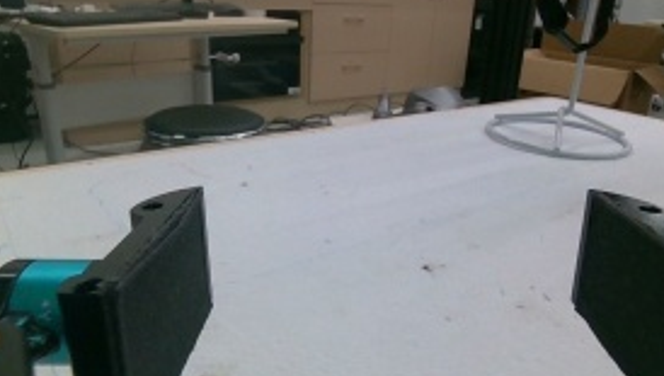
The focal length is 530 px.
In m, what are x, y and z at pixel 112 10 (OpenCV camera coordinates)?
(-0.693, -0.559, 1.680)

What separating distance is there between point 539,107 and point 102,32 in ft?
3.94

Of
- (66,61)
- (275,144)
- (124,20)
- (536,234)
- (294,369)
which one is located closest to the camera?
(294,369)

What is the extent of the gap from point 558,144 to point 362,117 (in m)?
2.66

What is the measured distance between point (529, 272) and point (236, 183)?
205mm

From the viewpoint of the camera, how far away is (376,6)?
3.10 m

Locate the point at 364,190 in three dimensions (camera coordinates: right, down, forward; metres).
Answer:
(0.023, 0.002, 0.371)

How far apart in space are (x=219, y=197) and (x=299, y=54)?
275.0 cm

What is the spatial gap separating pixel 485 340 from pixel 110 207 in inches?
9.30

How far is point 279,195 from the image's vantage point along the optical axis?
35.6 cm

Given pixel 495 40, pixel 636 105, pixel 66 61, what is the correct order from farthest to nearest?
1. pixel 66 61
2. pixel 636 105
3. pixel 495 40

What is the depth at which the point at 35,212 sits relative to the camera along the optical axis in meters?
0.32

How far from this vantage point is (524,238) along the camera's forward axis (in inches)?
12.16

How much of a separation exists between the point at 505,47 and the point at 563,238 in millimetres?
1588

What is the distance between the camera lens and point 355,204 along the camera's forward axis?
34.6 cm

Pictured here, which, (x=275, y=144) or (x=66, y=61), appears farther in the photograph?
(x=66, y=61)

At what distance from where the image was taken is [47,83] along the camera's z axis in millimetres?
1687

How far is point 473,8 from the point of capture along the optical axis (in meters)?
3.54

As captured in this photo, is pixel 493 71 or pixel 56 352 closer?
pixel 56 352

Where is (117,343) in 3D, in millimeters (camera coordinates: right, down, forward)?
(-27, 20, 67)

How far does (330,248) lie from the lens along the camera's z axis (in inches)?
11.30

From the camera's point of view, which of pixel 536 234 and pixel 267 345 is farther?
pixel 536 234

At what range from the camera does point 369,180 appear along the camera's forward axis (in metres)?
0.39
